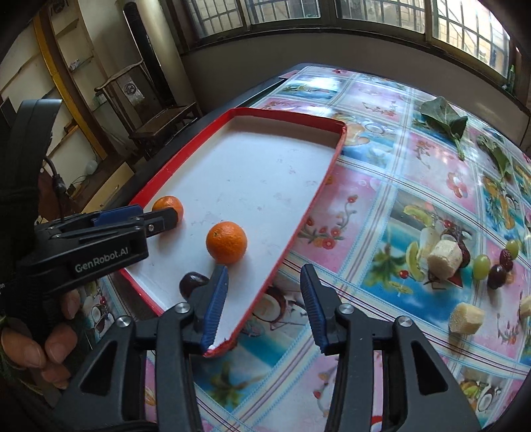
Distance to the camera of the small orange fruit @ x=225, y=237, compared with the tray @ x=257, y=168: closer.
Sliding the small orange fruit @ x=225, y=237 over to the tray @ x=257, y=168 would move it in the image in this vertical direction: up.
